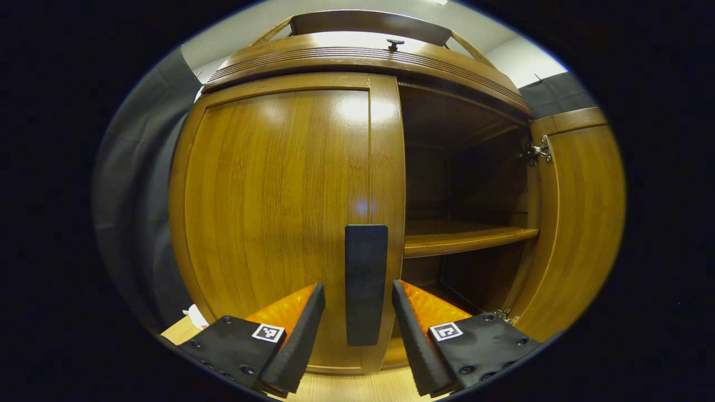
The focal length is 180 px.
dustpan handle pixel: No dustpan handle in view
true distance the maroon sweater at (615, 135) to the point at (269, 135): Not in frame
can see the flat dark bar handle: Yes
